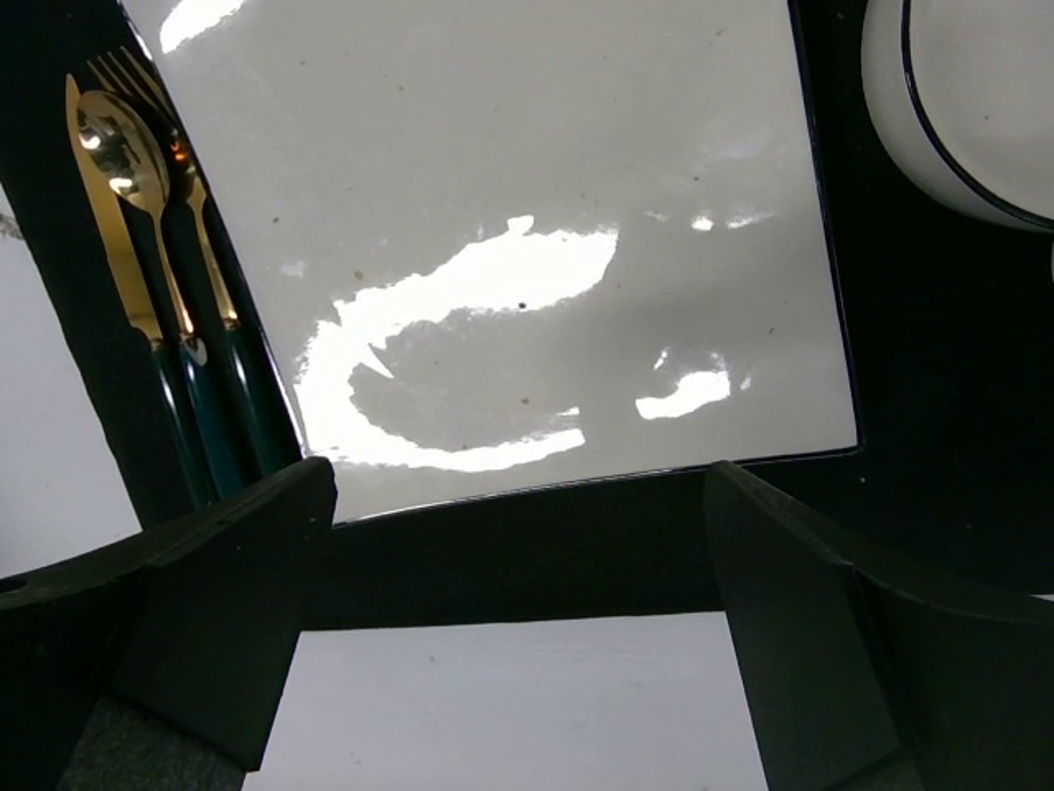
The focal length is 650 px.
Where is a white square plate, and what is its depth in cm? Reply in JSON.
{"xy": [524, 226], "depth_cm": 22.9}
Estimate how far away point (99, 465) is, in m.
0.33
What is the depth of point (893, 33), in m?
0.16
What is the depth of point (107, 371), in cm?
30.4
